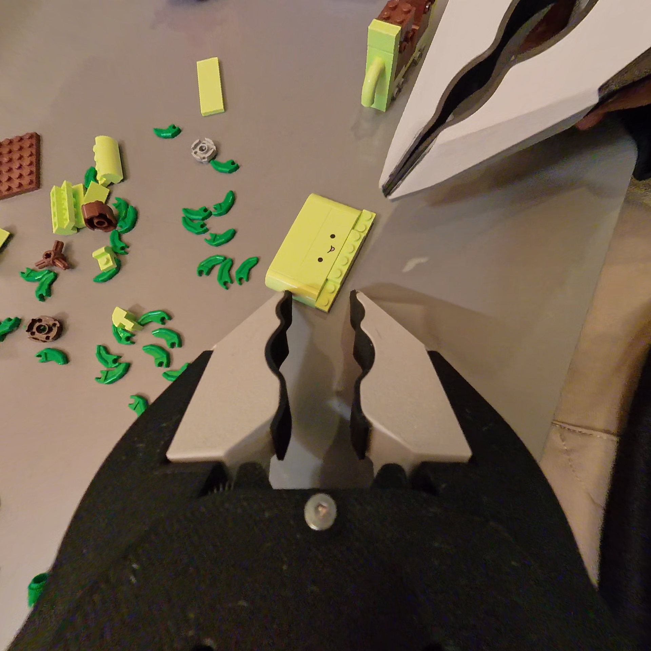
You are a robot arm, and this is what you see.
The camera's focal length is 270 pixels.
The brown plate located at 18,165 and the lime flat tile located at 210,86 are 14.5 centimeters apart.
The spot at 6,129 and the grey worktop located at 317,88 are 23.7 centimeters apart.
The spot at 455,330 and the spot at 428,411 are 8.4 centimeters apart.
The spot at 454,467 and the spot at 168,7 are 36.4 centimeters apart.
The spot at 309,152 and the spot at 295,421 are 16.7 centimeters apart.
